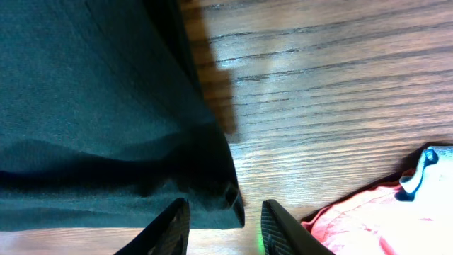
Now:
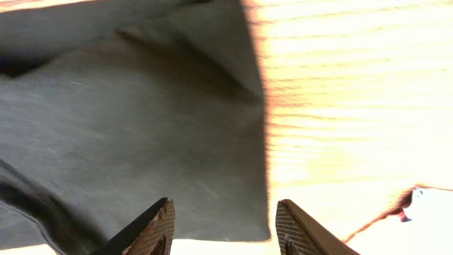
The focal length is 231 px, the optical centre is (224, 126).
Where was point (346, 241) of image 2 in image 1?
[322, 211]
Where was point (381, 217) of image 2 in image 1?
[370, 186]
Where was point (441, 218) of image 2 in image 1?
out of view
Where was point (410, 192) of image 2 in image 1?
[417, 152]
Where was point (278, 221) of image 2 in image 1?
on the gripper
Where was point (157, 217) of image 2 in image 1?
on the gripper
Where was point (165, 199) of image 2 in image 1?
on the gripper
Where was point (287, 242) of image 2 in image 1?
on the gripper
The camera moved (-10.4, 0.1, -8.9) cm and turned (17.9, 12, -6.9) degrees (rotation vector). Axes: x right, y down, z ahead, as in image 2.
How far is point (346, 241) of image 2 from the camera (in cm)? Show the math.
In image 1: (322, 211)
Lens distortion: small
Without the rotation = (322, 211) rotated by (-17.9, -12, 6.9) degrees = (265, 308)
Disparity in x = 265 - 346 = -81 px
Pixels from centre = 265 - 224 = 41 px
Depth = (focal length * move right - pixels from centre * move ahead) / disparity = (231 * (-10.4) - 41 * (-8.9)) / (-81) = (-2402.4 - (-364.9)) / (-81) = -2037.5 / (-81) = 25.2 cm
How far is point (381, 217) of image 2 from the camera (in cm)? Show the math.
In image 1: (370, 186)
Lens distortion: small
Without the rotation = (370, 186) rotated by (-17.9, -12, 6.9) degrees = (312, 277)
Disparity in x = 312 - 381 = -69 px
Pixels from centre = 312 - 224 = 88 px
Depth = (focal length * move right - pixels from centre * move ahead) / disparity = (231 * (-10.4) - 88 * (-8.9)) / (-69) = (-2402.4 - (-783.2)) / (-69) = -1619.2 / (-69) = 23.5 cm
